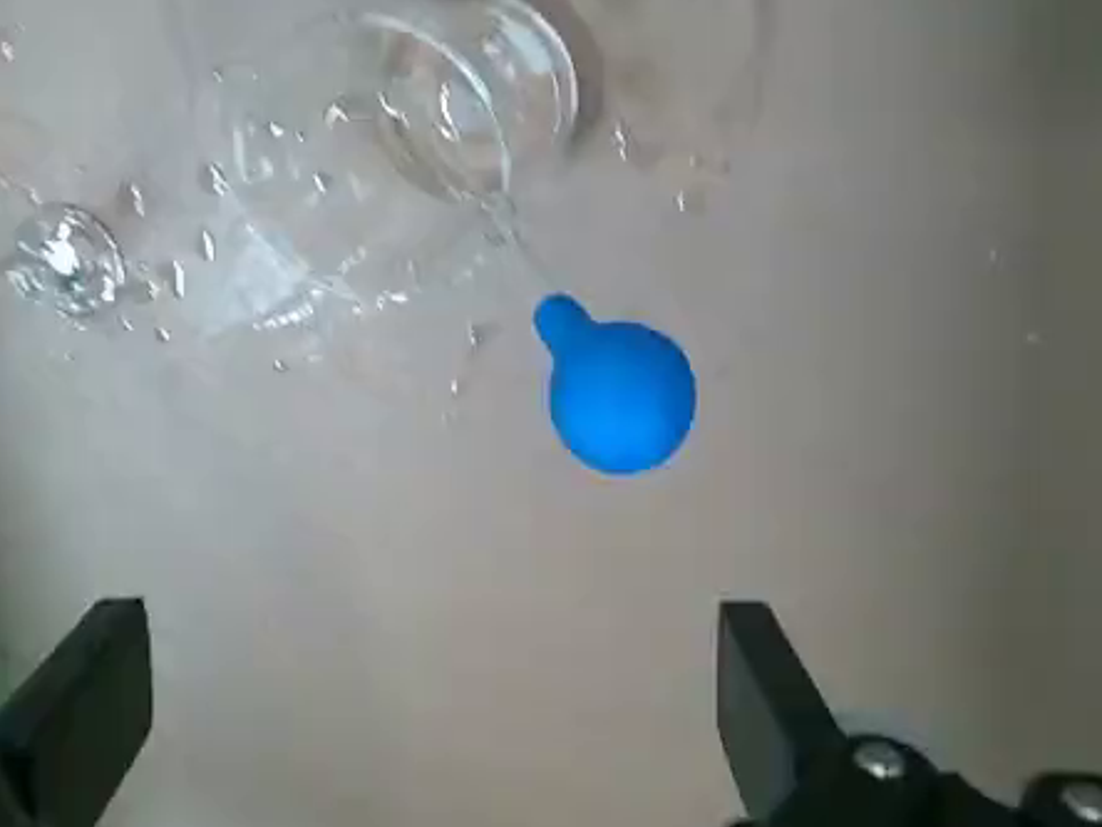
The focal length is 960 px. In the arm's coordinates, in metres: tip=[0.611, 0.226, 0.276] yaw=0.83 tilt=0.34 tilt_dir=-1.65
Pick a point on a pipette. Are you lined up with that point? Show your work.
Pipette: pixel (621, 396)
Spot straight below the gripper: (543, 413)
Offset right in the image ~ 0.019 m
Offset up in the image ~ 0.010 m
Image right, in the arm's axes = (cos(yaw), sin(yaw)) = (cos(0.83), sin(0.83)) = (0.675, 0.738)
Image up, in the arm's axes = (-sin(yaw), cos(yaw)) = (-0.738, 0.675)
Move = offset right * image right + offset up * image up = 0.019 * (0.675, 0.738) + 0.010 * (-0.738, 0.675) = (0.005, 0.021) m
New position = tip + move = (0.611, 0.226) + (0.005, 0.021) = (0.616, 0.247) m
Length of the move = sqrt(0.005**2 + 0.021**2) = 0.022 m
Lined up (within 0.02 m)? 0.022 >= 0.02, so no
